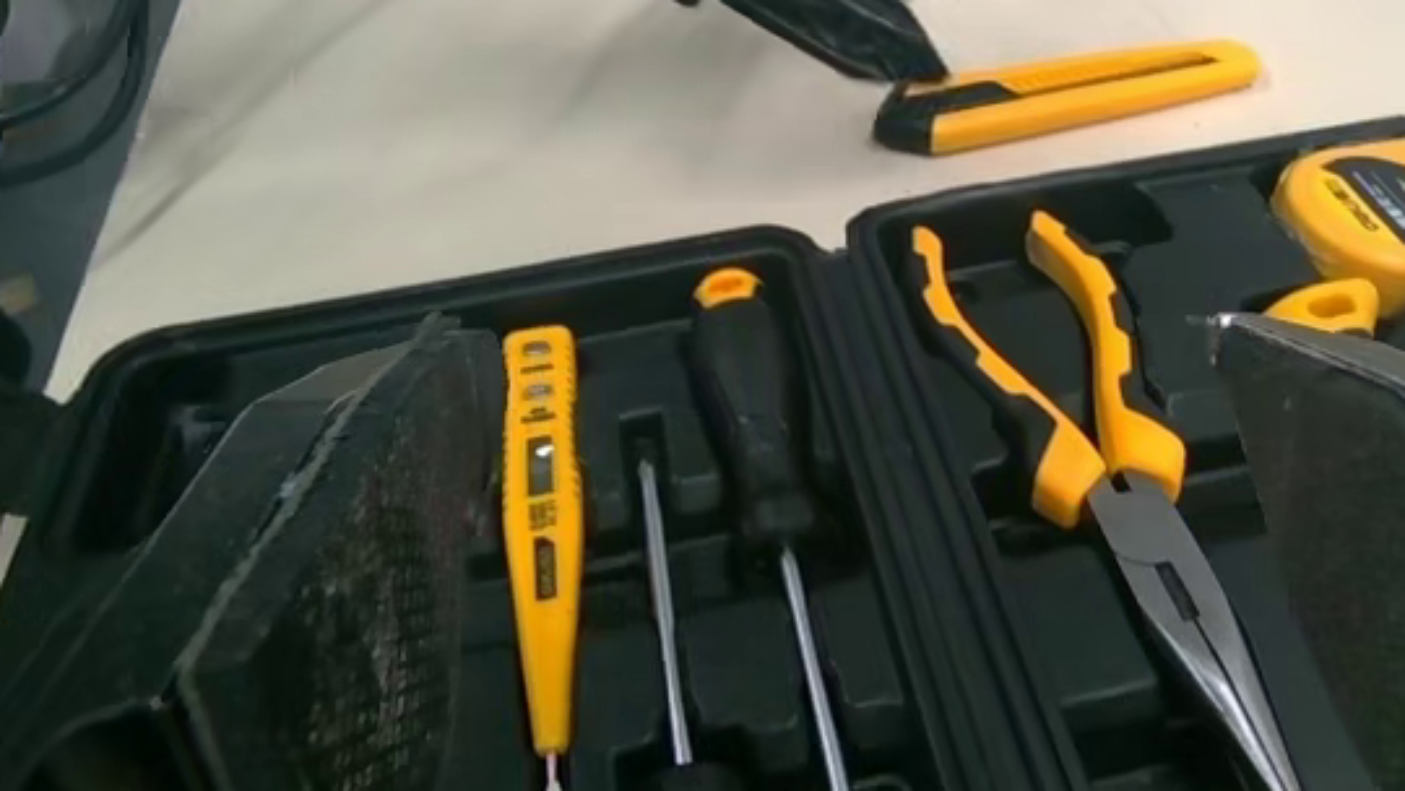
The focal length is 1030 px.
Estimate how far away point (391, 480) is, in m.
0.072
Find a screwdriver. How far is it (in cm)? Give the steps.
Position in the image: (542, 467)
Edge pixels: (511, 585), (578, 585)
Span in pixels = 578 - 511 = 67 px
True span ≈ 1.4 cm
Distance from the camera = focal length × true span / span in pixels = 1030 × 1.4 / 67 = 21.5 cm
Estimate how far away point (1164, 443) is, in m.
0.225
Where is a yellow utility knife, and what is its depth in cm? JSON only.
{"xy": [1010, 102], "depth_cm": 35.4}
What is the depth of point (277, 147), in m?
0.366
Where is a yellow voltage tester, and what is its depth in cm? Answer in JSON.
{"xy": [1380, 217], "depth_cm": 27.7}
